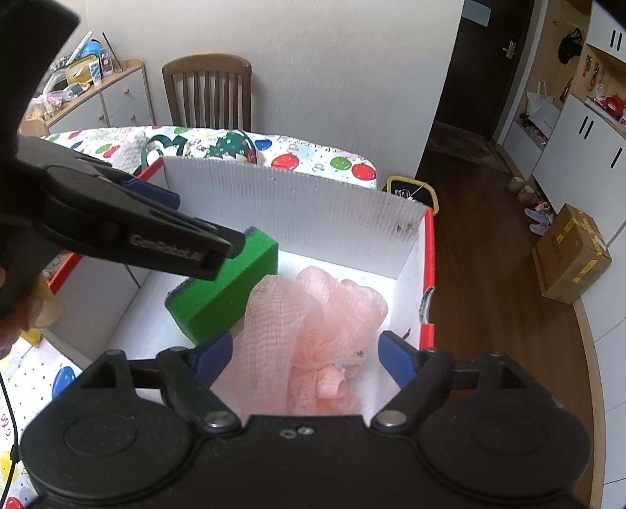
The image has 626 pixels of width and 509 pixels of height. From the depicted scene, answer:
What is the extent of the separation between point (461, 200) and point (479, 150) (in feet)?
3.161

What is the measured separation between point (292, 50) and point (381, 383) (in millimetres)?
1131

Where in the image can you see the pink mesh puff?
[325,313]

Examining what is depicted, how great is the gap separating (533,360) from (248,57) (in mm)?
1807

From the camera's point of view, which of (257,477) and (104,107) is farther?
(104,107)

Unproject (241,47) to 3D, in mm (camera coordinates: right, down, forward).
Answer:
(-253, -857, 882)

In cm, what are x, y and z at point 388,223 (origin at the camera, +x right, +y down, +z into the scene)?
(7.6, -4.0, 26.0)

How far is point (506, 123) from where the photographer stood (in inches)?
79.40

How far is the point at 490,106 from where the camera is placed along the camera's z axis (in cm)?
203.7

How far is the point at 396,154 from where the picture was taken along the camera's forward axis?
3.823 ft

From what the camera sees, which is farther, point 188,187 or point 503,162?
point 503,162

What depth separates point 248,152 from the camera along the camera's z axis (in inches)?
15.93

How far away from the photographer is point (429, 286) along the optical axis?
0.185 meters

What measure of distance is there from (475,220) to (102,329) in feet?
5.963

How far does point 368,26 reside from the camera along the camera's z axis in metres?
0.756

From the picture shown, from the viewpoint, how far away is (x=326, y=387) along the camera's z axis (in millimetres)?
177

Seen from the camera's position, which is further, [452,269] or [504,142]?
[504,142]

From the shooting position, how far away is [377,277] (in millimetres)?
316
